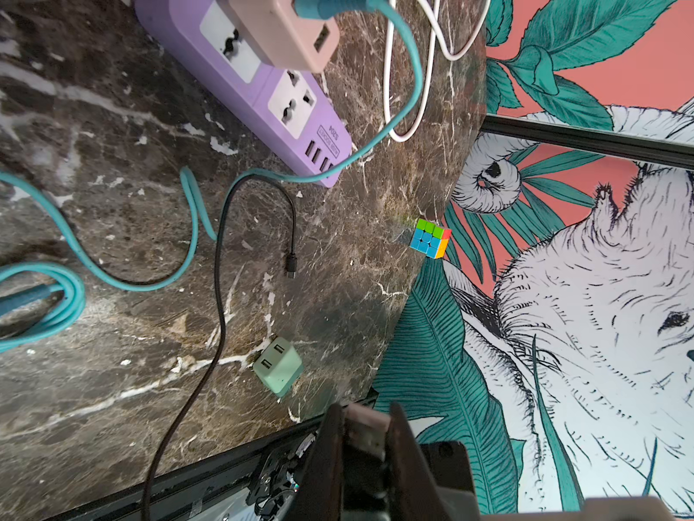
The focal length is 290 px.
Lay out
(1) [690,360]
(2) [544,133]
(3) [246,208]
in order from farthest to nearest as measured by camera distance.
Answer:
(2) [544,133], (1) [690,360], (3) [246,208]

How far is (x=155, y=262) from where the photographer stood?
19.3 centimetres

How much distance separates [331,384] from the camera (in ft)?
1.587

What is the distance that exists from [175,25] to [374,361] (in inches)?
23.26

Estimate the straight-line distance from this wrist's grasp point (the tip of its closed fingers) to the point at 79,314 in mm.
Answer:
159

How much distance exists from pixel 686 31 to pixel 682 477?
0.676 m

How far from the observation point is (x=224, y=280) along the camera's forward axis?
0.790 feet

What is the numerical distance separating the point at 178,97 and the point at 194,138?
22 millimetres

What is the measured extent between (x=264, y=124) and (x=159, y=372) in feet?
0.596

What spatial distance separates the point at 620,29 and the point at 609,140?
10.02 inches

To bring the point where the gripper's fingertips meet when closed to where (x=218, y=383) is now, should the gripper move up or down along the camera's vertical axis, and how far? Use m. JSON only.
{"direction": "down", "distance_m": 0.056}

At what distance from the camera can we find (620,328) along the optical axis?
0.550 m

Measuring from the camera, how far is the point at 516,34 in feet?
1.749

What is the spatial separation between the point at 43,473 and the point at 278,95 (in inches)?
9.98

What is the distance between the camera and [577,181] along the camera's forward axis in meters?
0.651

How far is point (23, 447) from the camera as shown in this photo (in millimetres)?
173

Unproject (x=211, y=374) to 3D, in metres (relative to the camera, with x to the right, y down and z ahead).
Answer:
(-0.117, 0.093, 0.265)

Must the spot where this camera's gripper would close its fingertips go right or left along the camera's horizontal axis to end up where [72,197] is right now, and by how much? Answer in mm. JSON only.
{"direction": "left", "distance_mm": 140}

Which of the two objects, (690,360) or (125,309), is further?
(690,360)

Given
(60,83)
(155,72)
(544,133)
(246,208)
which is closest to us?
(60,83)

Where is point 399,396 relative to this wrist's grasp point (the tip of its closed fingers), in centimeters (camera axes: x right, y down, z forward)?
(12.3, 25.9, 61.2)

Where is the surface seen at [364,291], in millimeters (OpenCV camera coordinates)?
(29, 47, 467)

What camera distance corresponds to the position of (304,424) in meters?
0.447

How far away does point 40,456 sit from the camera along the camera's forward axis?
7.13 inches

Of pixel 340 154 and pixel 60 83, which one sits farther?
pixel 340 154

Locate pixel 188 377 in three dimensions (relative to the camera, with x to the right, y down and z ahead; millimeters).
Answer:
(-127, 88, 246)

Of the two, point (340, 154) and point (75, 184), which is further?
point (340, 154)
